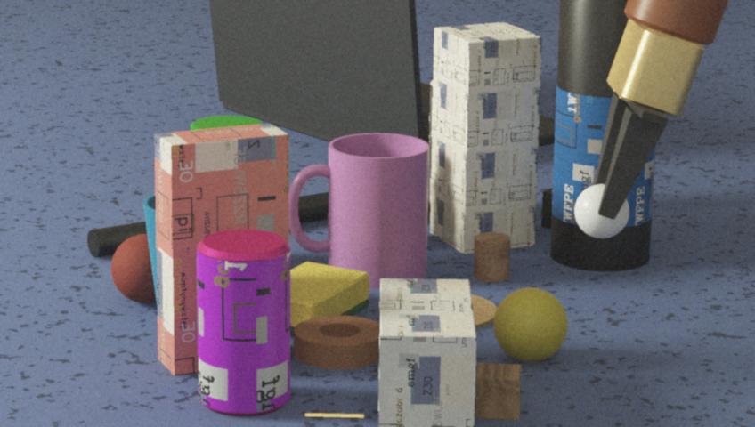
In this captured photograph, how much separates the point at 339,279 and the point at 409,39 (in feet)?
1.477

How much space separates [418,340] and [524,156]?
0.466m

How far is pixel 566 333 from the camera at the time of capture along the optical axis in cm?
160.4

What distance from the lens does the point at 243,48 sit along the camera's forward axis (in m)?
2.321

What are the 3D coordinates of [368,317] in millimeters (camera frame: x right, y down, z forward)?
(-8, 84, 1708)

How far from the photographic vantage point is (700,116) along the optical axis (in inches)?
93.81

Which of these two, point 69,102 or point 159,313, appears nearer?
point 159,313

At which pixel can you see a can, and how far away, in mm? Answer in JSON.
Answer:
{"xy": [244, 322], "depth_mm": 1474}

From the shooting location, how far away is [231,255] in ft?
4.801

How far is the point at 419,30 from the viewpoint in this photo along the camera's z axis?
111.25 inches

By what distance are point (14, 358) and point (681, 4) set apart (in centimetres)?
56.7

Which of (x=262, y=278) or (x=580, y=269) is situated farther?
(x=580, y=269)

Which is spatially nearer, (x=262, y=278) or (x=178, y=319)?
(x=262, y=278)

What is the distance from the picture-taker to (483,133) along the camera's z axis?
1.847m

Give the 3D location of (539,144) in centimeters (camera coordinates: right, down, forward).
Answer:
(17.3, -7.3, 223.9)

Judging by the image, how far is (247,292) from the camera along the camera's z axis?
4.815 feet

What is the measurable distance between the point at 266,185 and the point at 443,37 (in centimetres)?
35.8

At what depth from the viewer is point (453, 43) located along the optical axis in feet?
6.057
